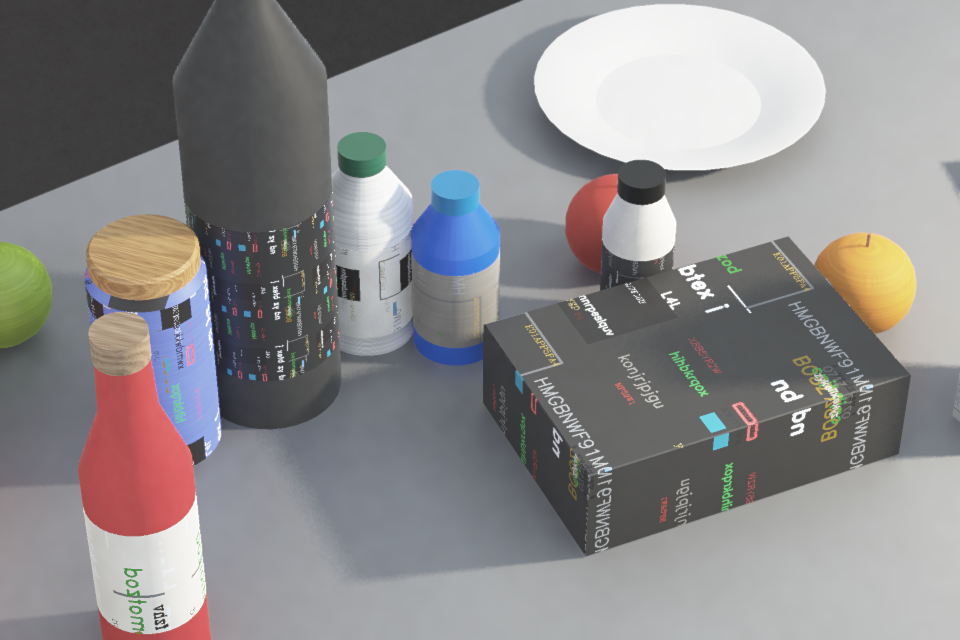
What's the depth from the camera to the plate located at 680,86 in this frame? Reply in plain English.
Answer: Approximately 1.77 m.
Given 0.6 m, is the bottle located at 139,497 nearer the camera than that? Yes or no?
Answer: no
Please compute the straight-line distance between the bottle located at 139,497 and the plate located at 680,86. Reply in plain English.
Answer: 0.67 m or so.
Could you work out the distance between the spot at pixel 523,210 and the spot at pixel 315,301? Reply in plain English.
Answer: I'd say 0.26 m.
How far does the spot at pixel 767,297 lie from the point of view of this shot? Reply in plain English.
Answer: It's about 1.49 m away.
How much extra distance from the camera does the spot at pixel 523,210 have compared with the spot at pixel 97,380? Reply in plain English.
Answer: 0.44 m.
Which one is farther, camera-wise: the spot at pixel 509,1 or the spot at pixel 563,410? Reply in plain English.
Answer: The spot at pixel 509,1 is farther.
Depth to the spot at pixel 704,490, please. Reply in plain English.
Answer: Roughly 1.42 m.
